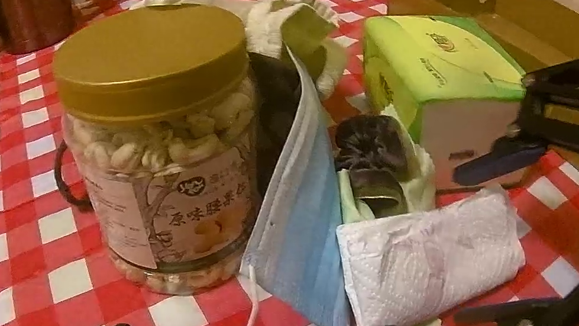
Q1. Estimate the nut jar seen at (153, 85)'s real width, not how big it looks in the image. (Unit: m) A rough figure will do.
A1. 0.09 m

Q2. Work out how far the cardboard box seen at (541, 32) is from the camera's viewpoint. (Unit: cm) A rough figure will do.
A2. 44 cm

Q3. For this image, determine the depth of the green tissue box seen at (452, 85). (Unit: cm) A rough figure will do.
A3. 23 cm

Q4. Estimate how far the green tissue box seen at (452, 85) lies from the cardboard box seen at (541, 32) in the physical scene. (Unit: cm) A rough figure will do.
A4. 37 cm

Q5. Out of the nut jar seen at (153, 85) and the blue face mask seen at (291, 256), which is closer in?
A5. The nut jar

